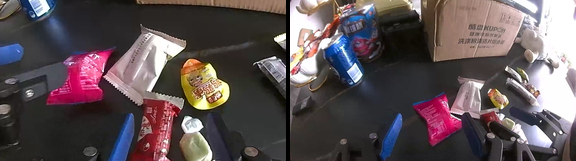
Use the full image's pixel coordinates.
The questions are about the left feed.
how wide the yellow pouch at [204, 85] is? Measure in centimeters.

about 3.3 centimeters

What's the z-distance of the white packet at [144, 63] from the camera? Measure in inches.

about 6.5 inches

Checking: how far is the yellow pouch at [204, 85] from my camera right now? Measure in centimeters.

about 14.7 centimeters

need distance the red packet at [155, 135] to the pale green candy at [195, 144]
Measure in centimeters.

about 2.9 centimeters

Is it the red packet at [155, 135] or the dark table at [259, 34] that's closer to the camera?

the red packet

